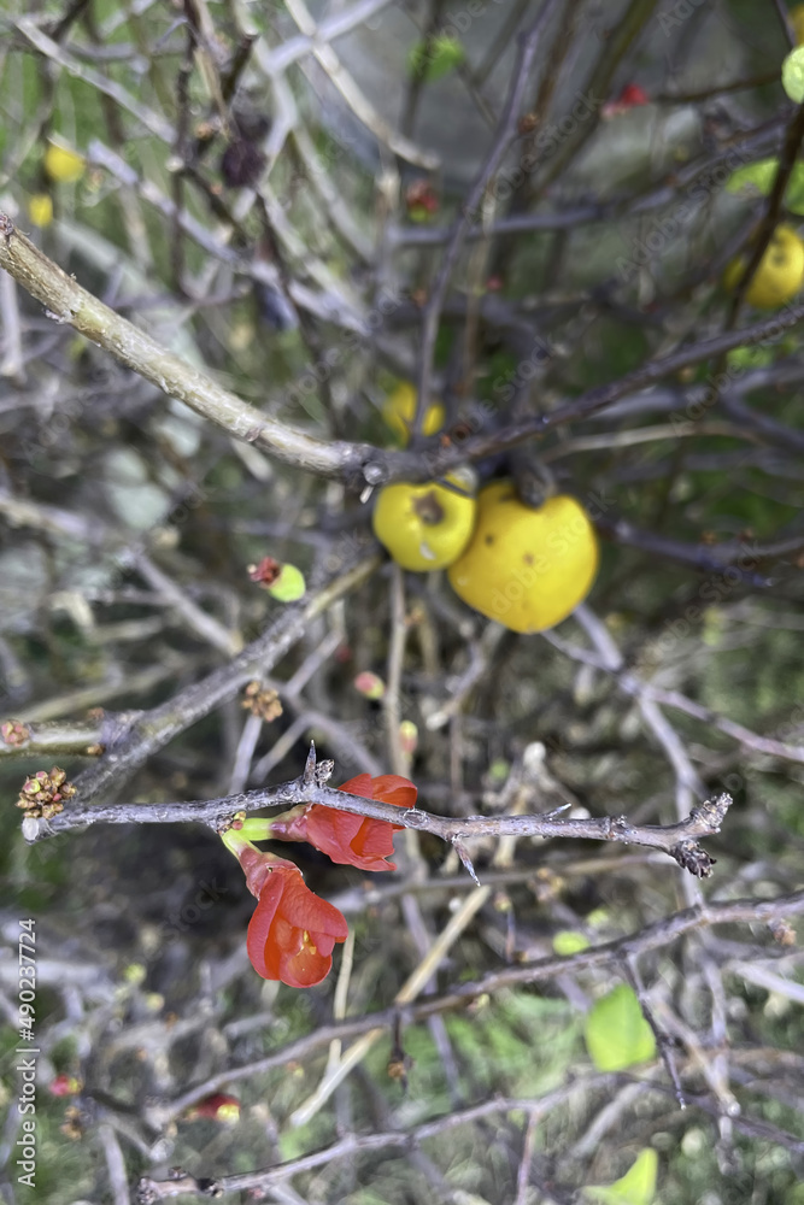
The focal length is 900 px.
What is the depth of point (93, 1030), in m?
0.34
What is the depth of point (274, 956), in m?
0.18
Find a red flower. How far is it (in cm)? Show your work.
Position in the image: (352, 827)
Opposite edges: (271, 836), (415, 803)
Span in the image = √((415 − 271)² + (836 − 803)²) = 148 px
Real span ≈ 3.0 cm
Distance from the camera = focal length × real span / span in the image = 900 × 3.0 / 148 = 18.2 cm
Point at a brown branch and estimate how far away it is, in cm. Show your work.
Position in the image: (409, 818)
Opposite edges: (28, 818), (717, 828)
Span in the image = √((717 − 28)² + (828 − 818)²) = 689 px
Real span ≈ 13.3 cm
Distance from the camera = focal length × real span / span in the image = 900 × 13.3 / 689 = 17.4 cm
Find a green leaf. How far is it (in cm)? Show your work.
Position in the image: (618, 1032)
Opposite edges: (616, 987), (620, 1070)
Span in the image = √((620 − 616)² + (1070 − 987)²) = 83 px
Real span ≈ 2.4 cm
Distance from the camera = focal length × real span / span in the image = 900 × 2.4 / 83 = 26.0 cm
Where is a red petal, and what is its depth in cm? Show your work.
Position in the image: (263, 924)
Opposite edges: (257, 973), (274, 871)
Span in the image = √((274 − 257)² + (973 − 871)²) = 103 px
Real span ≈ 2.1 cm
Distance from the camera = focal length × real span / span in the image = 900 × 2.1 / 103 = 18.3 cm
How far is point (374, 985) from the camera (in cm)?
40.7
